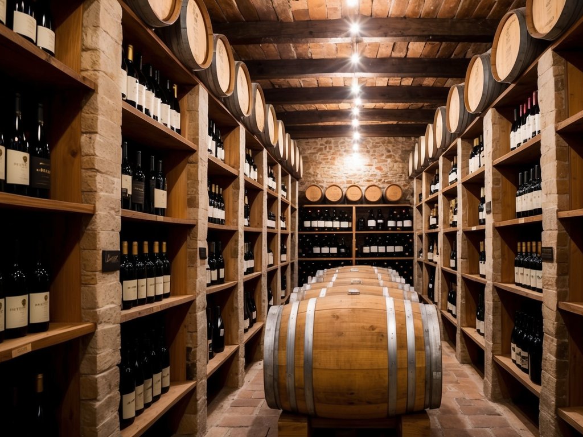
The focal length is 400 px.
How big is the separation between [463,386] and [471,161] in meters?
2.33

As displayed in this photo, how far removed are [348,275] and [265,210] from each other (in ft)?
4.90

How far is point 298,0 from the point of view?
3900 millimetres

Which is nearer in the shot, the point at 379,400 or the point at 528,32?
the point at 379,400

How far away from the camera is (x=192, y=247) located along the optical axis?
289cm

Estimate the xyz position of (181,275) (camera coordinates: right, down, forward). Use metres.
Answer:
(-0.78, 0.41, 2.88)

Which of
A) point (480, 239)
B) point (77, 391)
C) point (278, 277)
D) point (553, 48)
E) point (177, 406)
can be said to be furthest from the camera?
point (278, 277)

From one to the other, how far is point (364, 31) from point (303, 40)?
0.66 m

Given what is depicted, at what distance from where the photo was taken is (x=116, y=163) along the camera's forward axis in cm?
197

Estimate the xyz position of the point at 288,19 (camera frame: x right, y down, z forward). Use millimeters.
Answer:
(-20, -2121, 4220)

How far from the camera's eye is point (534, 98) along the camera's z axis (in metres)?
2.82

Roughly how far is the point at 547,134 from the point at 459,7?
215cm

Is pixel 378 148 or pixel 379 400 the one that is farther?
pixel 378 148

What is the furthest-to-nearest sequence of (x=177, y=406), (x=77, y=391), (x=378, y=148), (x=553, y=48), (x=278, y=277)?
1. (x=378, y=148)
2. (x=278, y=277)
3. (x=177, y=406)
4. (x=553, y=48)
5. (x=77, y=391)

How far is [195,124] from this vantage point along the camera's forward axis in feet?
9.61

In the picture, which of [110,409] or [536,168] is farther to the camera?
[536,168]

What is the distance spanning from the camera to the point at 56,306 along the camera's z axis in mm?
1833

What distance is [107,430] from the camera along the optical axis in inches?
72.5

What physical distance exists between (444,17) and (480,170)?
169 cm

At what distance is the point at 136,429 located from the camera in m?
2.13

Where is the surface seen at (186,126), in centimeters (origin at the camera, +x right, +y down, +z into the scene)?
(-76, -67, 294)

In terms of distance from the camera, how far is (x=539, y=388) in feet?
8.34

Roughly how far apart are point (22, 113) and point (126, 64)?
66 centimetres
